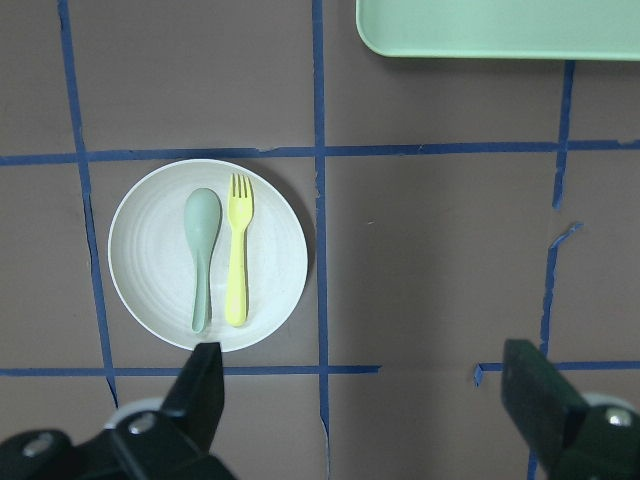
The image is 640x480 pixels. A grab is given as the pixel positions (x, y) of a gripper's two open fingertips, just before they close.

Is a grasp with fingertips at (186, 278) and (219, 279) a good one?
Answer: Yes

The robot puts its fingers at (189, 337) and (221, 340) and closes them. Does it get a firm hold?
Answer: No

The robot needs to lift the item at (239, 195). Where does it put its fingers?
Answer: [[179, 246], [252, 246]]

